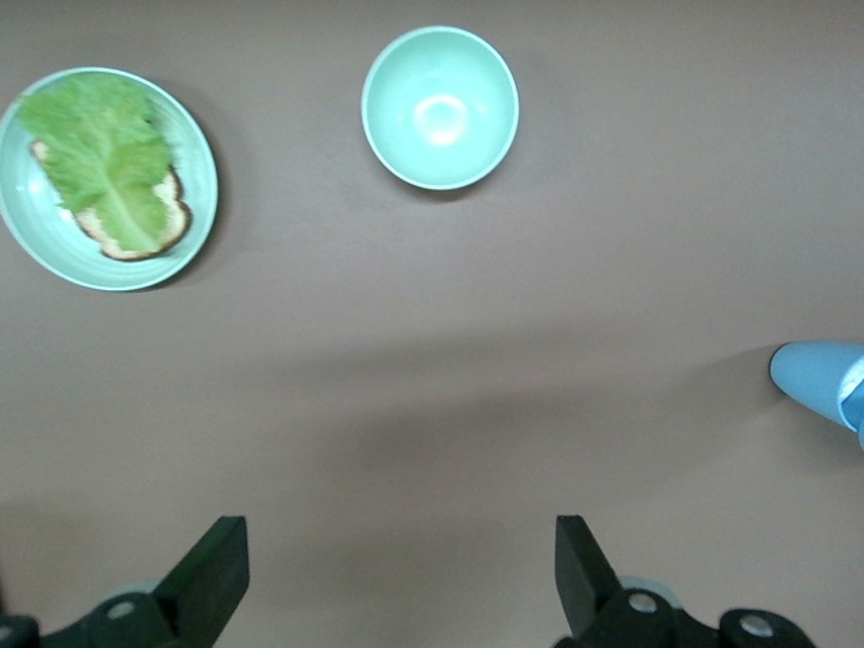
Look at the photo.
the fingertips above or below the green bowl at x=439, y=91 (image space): below
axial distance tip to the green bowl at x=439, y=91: 13.3 in
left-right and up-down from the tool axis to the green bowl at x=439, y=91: right: 0.5 in, up: 10.0 in
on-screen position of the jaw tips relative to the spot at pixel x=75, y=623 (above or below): above
